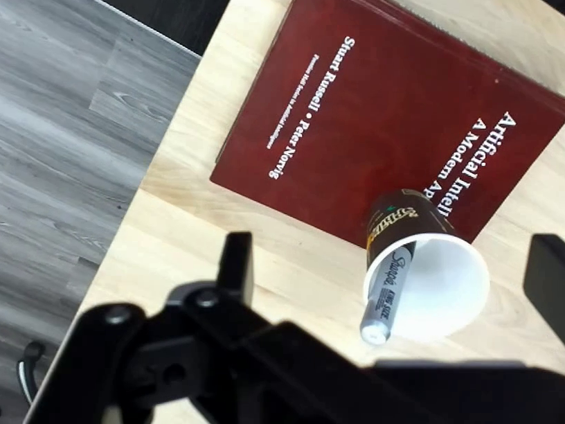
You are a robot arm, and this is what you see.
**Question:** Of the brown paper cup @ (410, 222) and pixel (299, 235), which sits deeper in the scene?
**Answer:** Pixel (299, 235).

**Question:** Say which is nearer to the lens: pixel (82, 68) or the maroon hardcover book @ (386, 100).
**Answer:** The maroon hardcover book @ (386, 100).

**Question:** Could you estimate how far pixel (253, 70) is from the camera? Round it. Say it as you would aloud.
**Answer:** Forty-three centimetres.

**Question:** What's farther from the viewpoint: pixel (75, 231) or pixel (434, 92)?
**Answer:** Pixel (75, 231).

